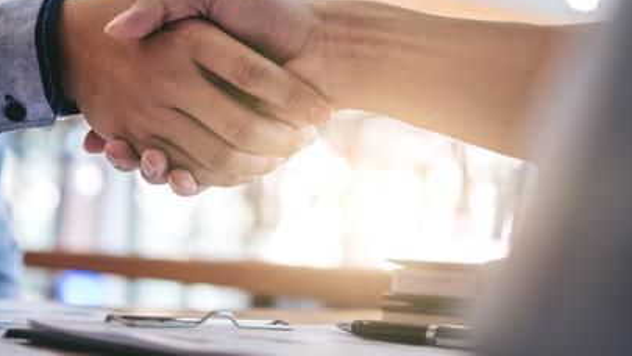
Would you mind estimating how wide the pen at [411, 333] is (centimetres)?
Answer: 1.3 cm
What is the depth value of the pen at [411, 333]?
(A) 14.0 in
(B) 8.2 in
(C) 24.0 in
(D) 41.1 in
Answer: (D) 41.1 in
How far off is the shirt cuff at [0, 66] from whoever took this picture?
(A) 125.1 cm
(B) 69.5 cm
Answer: (A) 125.1 cm
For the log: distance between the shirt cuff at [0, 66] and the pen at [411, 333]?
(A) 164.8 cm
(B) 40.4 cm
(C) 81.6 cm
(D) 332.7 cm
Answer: (B) 40.4 cm
